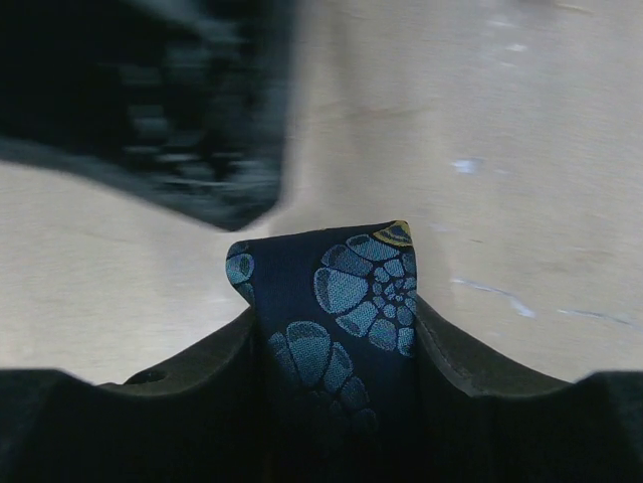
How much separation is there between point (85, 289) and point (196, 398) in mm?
118

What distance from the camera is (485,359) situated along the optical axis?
81mm

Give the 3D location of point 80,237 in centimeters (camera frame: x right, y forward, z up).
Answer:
(-8.5, 15.8, 0.1)

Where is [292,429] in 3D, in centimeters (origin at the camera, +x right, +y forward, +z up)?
(-0.7, 10.7, -4.6)

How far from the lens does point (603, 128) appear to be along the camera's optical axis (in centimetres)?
14.3

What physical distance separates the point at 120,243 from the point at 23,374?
0.131 m

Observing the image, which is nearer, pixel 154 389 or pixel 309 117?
pixel 154 389

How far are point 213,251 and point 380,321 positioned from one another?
73 mm

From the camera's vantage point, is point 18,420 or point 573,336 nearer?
point 18,420

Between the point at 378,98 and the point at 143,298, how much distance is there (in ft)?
0.354

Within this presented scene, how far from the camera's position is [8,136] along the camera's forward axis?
0.146 feet

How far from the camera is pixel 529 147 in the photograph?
145 millimetres

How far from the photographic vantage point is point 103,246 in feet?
0.516

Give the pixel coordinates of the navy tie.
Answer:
(351, 292)

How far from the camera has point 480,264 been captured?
5.88 inches

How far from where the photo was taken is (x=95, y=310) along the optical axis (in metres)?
0.159

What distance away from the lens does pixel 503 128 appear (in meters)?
0.145

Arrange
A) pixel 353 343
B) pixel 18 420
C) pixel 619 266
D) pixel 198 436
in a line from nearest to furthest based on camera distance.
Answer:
1. pixel 18 420
2. pixel 198 436
3. pixel 353 343
4. pixel 619 266
